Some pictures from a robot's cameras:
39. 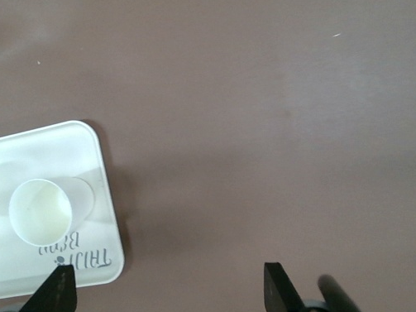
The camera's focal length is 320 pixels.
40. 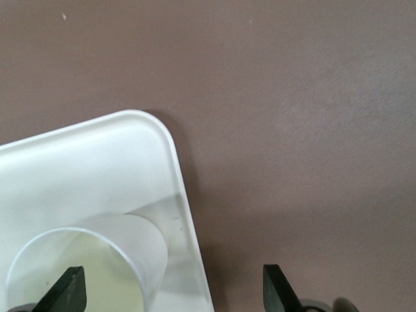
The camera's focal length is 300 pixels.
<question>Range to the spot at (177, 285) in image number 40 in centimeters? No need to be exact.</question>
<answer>22 cm</answer>
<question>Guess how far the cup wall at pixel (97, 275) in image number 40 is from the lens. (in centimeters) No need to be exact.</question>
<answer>22 cm</answer>
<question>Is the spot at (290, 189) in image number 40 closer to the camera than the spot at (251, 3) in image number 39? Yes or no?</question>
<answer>Yes</answer>
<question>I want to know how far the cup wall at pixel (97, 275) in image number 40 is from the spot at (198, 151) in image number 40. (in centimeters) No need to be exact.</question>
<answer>12 cm</answer>
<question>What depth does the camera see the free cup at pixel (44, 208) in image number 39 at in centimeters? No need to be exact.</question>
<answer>39 cm</answer>
